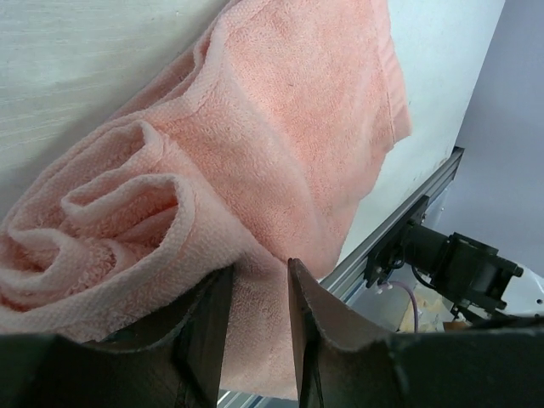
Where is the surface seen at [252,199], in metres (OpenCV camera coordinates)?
(-0.011, -0.003, 0.144)

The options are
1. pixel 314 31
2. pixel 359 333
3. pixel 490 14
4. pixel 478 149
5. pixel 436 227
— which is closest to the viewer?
pixel 359 333

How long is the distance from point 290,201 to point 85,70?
98 millimetres

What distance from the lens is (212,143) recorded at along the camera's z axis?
0.12m

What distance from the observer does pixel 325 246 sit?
0.705 feet

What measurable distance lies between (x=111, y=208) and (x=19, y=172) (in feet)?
0.11

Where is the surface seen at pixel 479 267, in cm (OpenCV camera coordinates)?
(25.8, 7.7, 41.8)

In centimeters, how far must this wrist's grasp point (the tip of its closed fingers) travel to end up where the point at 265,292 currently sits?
1.7

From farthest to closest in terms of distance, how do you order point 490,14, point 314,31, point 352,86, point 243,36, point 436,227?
point 436,227
point 490,14
point 352,86
point 314,31
point 243,36

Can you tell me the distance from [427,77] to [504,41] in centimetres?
33.2

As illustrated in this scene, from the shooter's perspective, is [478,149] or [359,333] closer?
[359,333]

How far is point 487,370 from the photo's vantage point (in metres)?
0.03

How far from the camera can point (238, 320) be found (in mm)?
146

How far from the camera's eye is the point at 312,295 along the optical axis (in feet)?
0.32

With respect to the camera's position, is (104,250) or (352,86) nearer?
(104,250)

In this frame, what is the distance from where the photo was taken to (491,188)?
2.216 ft

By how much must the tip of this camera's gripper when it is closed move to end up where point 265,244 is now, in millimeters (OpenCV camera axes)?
(3, -7, 5)

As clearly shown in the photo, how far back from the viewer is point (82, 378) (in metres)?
0.04

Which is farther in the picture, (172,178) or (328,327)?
(172,178)

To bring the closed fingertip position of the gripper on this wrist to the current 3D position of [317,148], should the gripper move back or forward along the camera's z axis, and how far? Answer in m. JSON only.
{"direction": "forward", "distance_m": 0.043}

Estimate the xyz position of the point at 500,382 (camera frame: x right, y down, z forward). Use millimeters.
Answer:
(21, 17, 31)

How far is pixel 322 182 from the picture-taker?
0.20 meters

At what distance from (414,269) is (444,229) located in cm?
34.2

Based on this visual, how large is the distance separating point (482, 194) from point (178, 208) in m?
0.75

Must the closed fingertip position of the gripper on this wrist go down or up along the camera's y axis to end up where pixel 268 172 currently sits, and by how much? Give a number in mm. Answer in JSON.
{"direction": "up", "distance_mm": 40}

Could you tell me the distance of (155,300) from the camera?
10.1 centimetres

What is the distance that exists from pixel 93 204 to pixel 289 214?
3.61 inches
